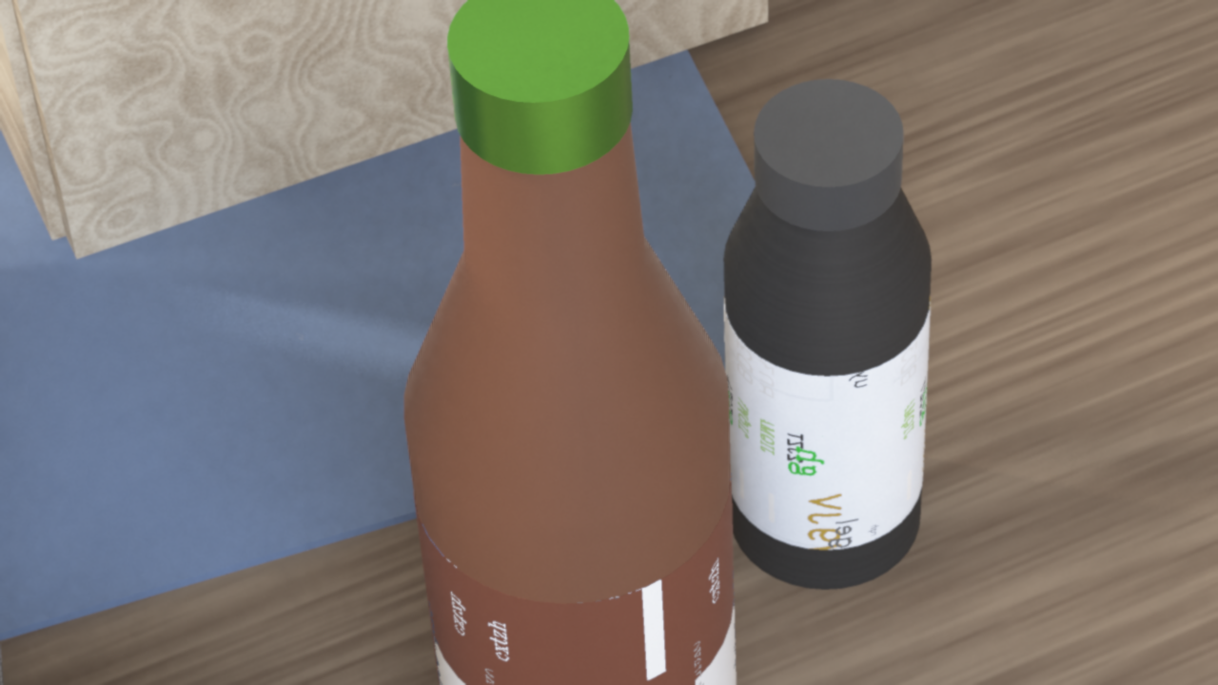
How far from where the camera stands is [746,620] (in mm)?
793

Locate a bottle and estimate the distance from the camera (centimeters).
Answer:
[827, 342], 73.3 centimeters

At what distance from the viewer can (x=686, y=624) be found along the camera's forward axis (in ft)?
2.215

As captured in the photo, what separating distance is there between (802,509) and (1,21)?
0.705 ft

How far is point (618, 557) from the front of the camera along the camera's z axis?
25.48 inches

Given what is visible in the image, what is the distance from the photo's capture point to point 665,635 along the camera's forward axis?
0.672 m

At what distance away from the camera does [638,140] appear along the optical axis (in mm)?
887

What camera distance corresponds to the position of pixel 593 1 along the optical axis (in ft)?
1.942

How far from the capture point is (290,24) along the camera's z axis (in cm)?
84.3

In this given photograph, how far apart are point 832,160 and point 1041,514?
13.4 cm

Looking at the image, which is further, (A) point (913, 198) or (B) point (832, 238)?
(A) point (913, 198)

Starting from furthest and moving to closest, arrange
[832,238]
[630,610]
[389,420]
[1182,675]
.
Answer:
1. [389,420]
2. [1182,675]
3. [832,238]
4. [630,610]

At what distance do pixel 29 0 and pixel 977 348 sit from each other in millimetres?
234

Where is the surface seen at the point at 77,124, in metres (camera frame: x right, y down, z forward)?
(-0.124, -0.051, 0.837)

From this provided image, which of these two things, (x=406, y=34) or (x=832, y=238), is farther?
(x=406, y=34)

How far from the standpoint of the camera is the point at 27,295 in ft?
2.826

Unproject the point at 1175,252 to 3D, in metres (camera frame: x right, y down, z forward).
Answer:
(0.136, -0.022, 0.859)
